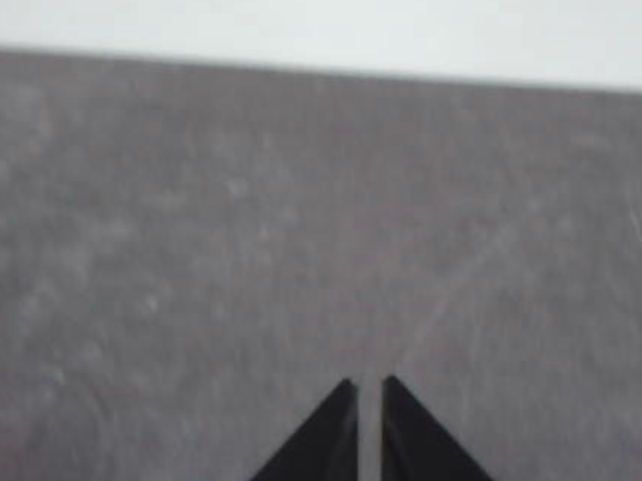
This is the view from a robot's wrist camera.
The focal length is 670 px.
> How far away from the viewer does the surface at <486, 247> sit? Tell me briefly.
It's about 42.0 cm away.
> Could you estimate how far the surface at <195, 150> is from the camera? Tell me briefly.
50.9 cm from the camera.
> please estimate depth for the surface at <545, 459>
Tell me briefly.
Depth: 28.2 cm.
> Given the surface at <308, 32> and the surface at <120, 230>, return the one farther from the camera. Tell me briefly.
The surface at <308, 32> lies farther out.
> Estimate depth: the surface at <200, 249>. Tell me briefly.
The camera is 40.0 cm from the surface at <200, 249>.
